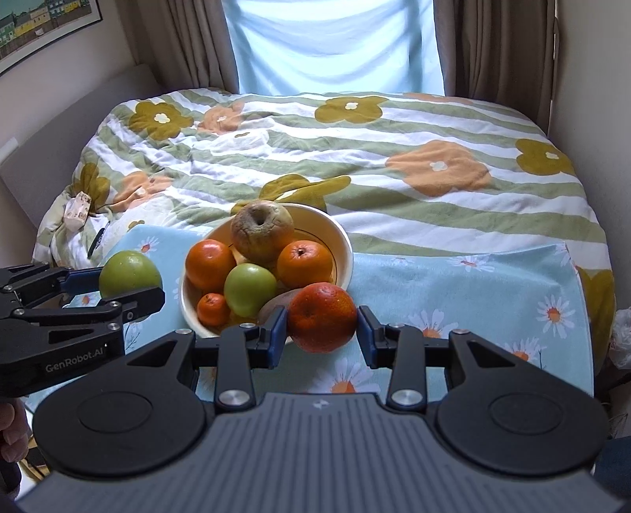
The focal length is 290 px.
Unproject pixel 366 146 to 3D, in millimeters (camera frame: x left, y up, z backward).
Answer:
(-143, 289, -845)

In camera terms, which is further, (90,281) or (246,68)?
(246,68)

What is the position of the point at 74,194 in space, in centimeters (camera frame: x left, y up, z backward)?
(103.3, 20.2, -90.9)

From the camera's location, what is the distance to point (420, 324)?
10.65 inches

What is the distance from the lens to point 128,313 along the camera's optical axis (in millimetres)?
140

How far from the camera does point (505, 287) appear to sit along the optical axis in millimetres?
277

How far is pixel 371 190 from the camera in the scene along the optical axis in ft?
2.181

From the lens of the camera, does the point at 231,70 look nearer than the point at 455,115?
No

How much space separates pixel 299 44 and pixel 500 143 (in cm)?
110.5

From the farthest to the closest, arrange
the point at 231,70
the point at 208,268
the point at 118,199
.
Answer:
the point at 231,70 > the point at 118,199 > the point at 208,268

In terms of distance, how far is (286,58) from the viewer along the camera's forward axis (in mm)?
1353

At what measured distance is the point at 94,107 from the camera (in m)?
1.017

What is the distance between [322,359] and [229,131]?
1.082 m

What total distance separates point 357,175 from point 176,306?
54.8 cm

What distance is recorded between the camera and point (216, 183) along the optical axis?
861 millimetres

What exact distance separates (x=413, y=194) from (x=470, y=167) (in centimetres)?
20.8

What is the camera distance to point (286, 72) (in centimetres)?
141.2

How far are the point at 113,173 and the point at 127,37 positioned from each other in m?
1.033

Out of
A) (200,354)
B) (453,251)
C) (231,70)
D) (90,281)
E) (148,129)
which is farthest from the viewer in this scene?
(231,70)

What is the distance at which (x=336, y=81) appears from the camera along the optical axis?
137.6 cm

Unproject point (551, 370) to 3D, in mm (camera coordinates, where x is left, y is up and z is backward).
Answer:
(-228, -126, -200)

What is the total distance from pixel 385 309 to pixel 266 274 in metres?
0.124

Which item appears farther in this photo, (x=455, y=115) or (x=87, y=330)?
(x=455, y=115)
